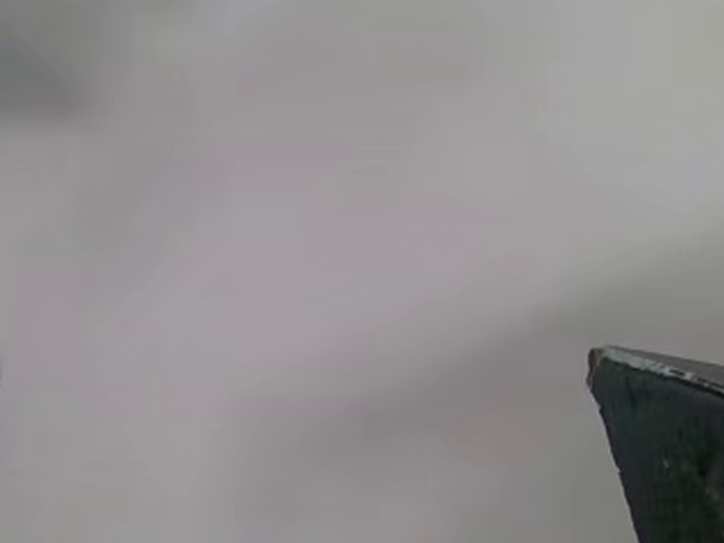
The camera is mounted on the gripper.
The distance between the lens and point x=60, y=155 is 238 millimeters.
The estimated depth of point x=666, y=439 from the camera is 90 millimeters.
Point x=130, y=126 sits 239 millimeters from the camera.
